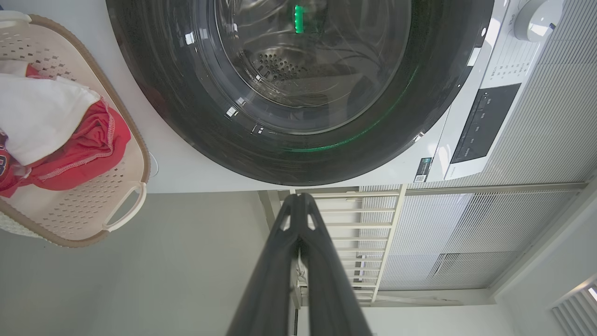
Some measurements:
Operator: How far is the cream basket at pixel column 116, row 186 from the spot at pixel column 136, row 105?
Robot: It's about 17.8 centimetres.
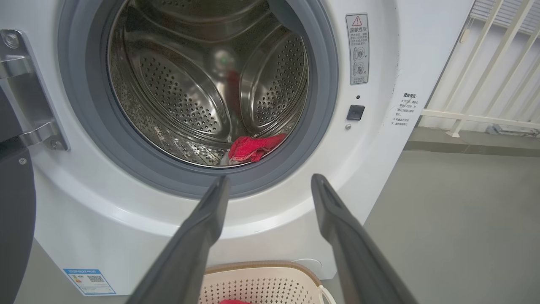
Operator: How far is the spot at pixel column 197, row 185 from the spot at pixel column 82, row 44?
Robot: It's about 23.6 centimetres.
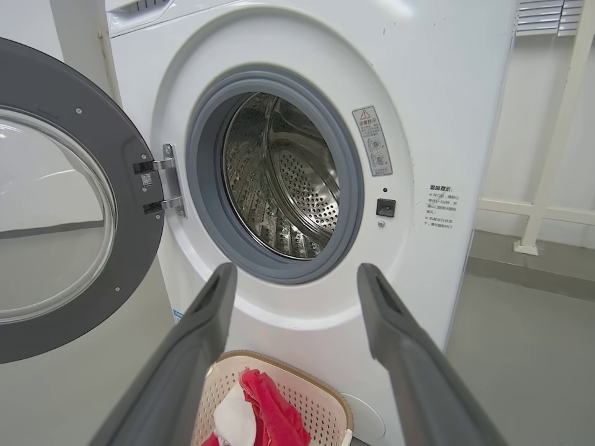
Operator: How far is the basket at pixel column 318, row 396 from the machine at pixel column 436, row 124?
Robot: It's about 47.5 centimetres.
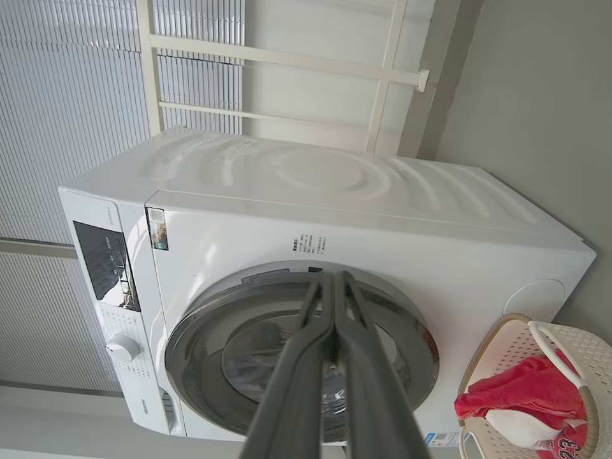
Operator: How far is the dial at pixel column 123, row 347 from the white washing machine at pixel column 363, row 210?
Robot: It's about 51.7 centimetres.
